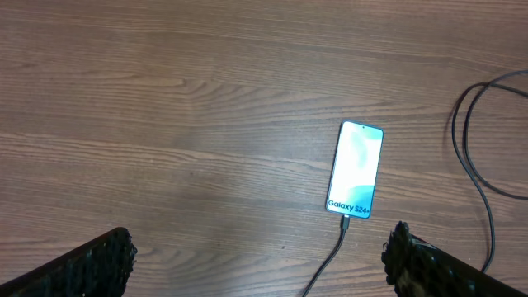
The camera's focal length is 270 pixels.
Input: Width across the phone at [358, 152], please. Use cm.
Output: around 7 cm
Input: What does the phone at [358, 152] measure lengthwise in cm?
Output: around 16 cm
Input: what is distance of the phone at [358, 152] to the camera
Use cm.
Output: around 46 cm
